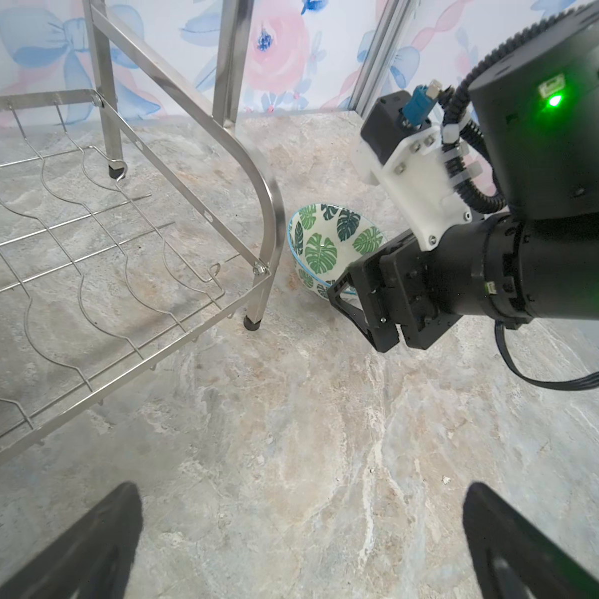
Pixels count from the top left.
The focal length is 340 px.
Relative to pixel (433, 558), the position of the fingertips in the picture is higher.
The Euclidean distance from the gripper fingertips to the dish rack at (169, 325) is 9.7 inches.
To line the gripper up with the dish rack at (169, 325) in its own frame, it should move 4.7 inches left and 2.5 inches down.
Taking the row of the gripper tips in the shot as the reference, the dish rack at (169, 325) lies above it.
